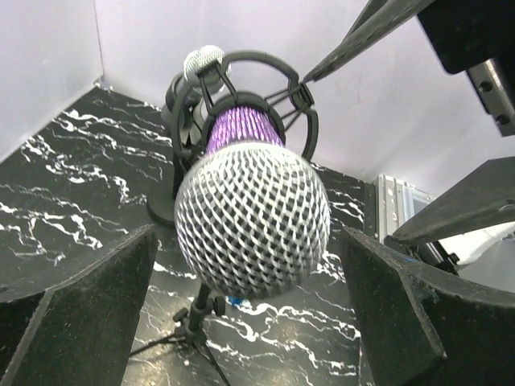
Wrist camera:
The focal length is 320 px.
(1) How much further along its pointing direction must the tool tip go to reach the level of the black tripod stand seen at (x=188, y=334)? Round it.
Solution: Approx. 3 centimetres.
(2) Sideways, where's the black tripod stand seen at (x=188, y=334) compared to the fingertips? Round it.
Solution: 7 centimetres to the left.
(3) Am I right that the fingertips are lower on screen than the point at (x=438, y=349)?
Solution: No.
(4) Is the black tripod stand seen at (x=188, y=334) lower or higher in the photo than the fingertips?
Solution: Lower.
